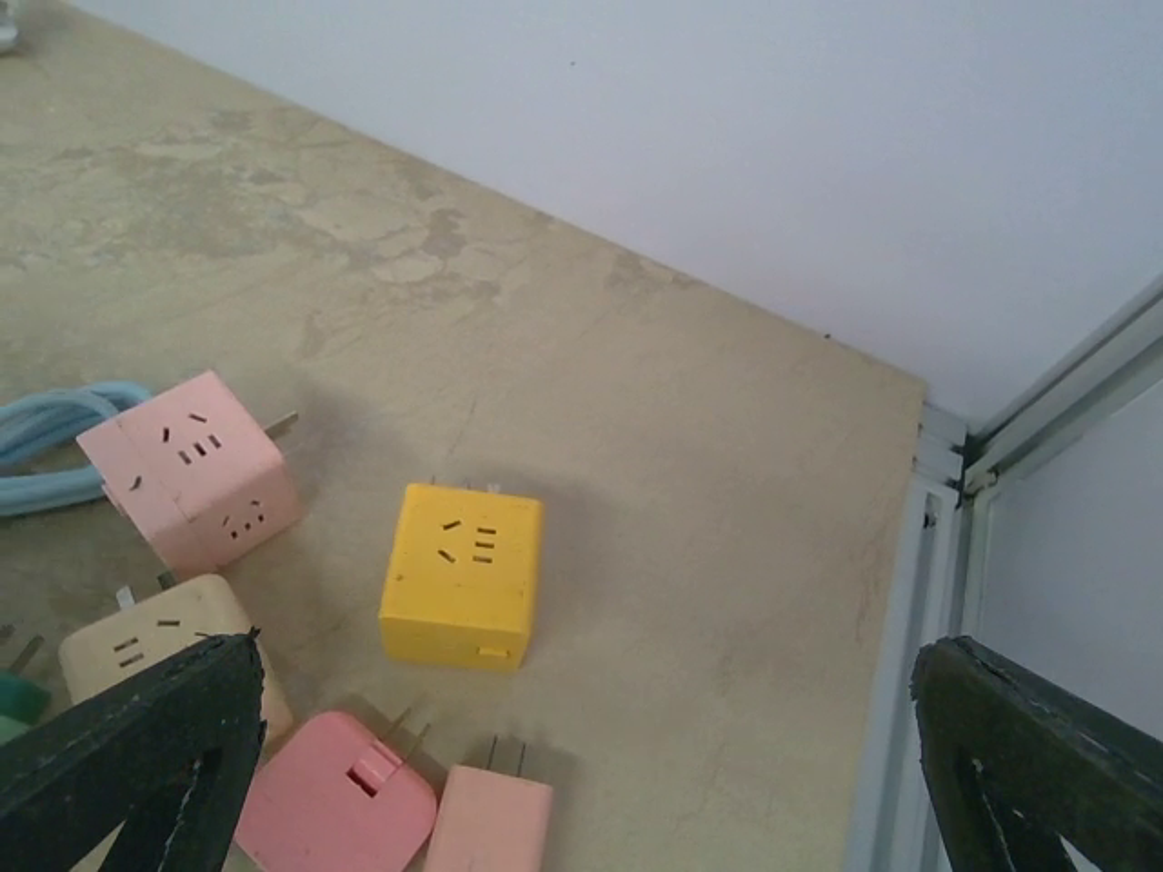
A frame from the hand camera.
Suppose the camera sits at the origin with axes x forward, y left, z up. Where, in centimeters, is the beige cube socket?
(24.7, 15.8, -7.3)

